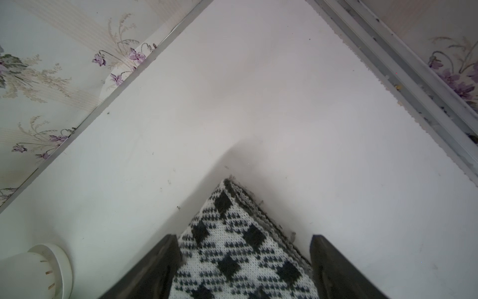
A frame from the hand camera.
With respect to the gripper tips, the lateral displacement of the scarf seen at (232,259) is 0.3 inches to the left.
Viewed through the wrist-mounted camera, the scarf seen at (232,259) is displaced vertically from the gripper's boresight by 3.1 inches down.
